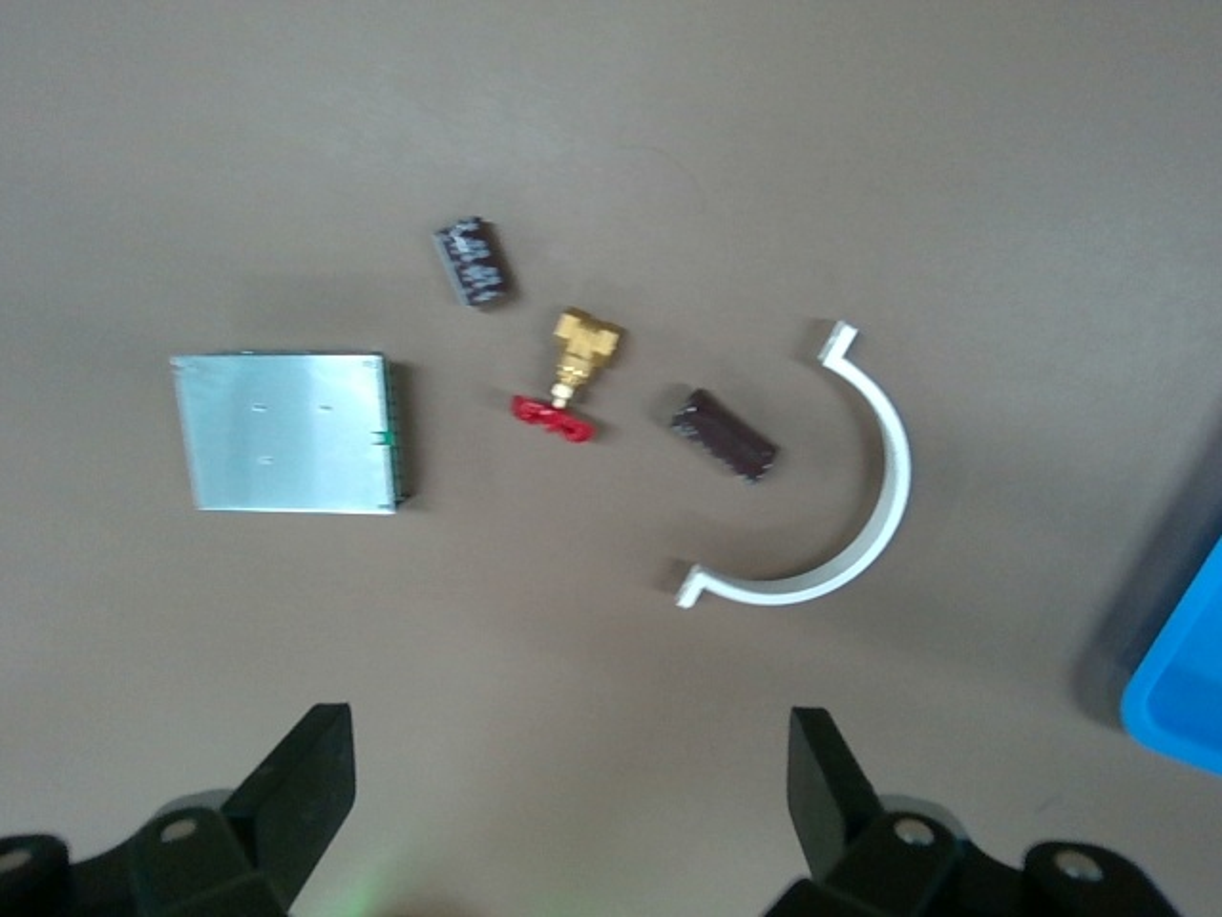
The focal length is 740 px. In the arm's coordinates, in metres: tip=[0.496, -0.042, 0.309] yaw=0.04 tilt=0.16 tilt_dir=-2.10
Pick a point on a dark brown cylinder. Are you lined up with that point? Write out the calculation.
Dark brown cylinder: at (724, 432)
Spot straight below the gripper: (643, 455)
Gap right in the picture ≈ 0.051 m
Gap up in the picture ≈ 0.017 m
Picture right, in the arm's axes = (cos(yaw), sin(yaw)) = (cos(0.04), sin(0.04)) = (0.999, 0.040)
Picture up, in the arm's axes = (-sin(yaw), cos(yaw)) = (-0.040, 0.999)
Move = gap right × picture right + gap up × picture up = 0.051 × (0.999, 0.040) + 0.017 × (-0.040, 0.999) = (0.050, 0.019) m
New position = tip + move = (0.496, -0.042) + (0.050, 0.019) = (0.546, -0.023) m
Length of the move = √(0.050² + 0.019²) = 0.053 m
Lined up (within 0.02 m)? 0.053 ≥ 0.02, so no
